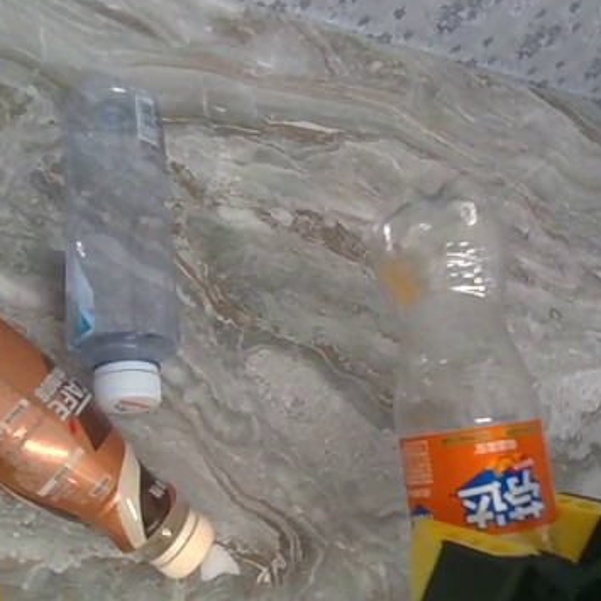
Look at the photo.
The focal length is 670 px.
The orange-label bottle seen at (473,461) has a width of 5 centimeters.
The picture puts the worktop seen at (278,105) at a depth of 50 centimeters.
Measured end to end, the orange-label bottle seen at (473,461) is approximately 7 centimeters.
The depth at the orange-label bottle seen at (473,461) is 30 centimeters.
The distance from the camera to the brown bottle seen at (7,427) comes out to 27 centimeters.
